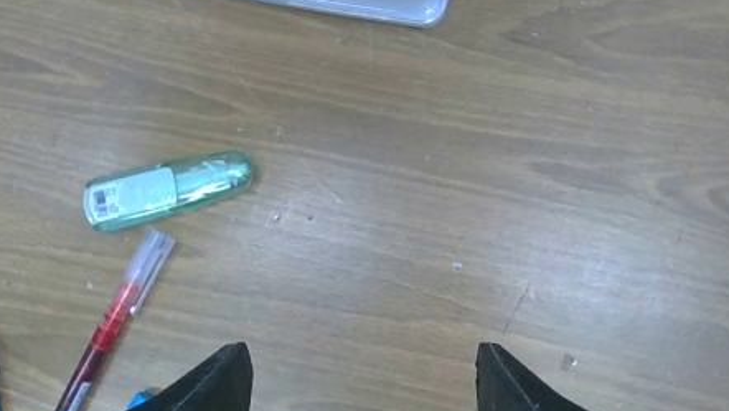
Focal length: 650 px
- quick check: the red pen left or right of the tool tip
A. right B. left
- B.
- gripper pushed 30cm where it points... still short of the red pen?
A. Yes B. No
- B.
